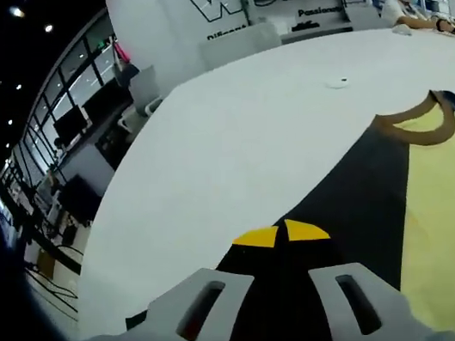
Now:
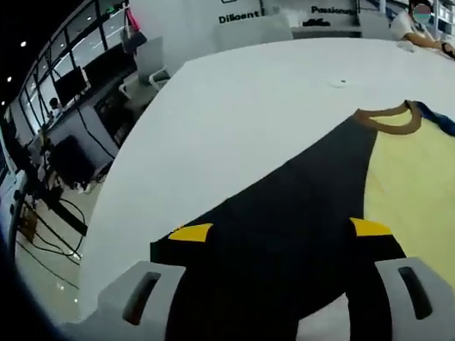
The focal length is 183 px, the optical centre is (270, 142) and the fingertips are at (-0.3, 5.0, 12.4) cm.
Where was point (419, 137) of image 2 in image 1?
out of view
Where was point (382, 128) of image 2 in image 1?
[412, 138]
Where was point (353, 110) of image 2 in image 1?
[371, 117]
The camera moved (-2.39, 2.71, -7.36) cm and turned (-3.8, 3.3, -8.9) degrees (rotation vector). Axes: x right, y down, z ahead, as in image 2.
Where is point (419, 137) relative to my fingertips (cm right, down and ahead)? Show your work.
Match in image 1: out of view, so can't triangulate
Depth by eye: about 20.3 cm
Right of the camera: about 21.8 cm
Down from the camera: about -0.6 cm
Offset = (right, down, depth) - fingertips = (21.8, -0.6, 20.3) - (-0.3, 5.0, 12.4) = (22.1, -5.6, 7.9) cm
Between the fingers? no
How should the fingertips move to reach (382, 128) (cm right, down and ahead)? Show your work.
Match in image 1: (412, 138)
Lens distortion: too large to triangulate
Depth by eye: about 22.7 cm
Right of the camera: about 16.0 cm
Down from the camera: about -2.0 cm
Offset = (right, down, depth) - fingertips = (16.0, -2.0, 22.7) - (-0.3, 5.0, 12.4) = (16.3, -7.0, 10.3) cm
Between the fingers? no
